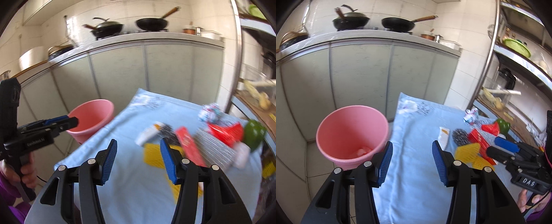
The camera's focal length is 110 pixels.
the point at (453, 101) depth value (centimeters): 119
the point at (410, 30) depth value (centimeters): 74
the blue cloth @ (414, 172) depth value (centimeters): 21
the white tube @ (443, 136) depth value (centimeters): 29
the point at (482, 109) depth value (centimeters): 55
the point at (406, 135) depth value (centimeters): 29
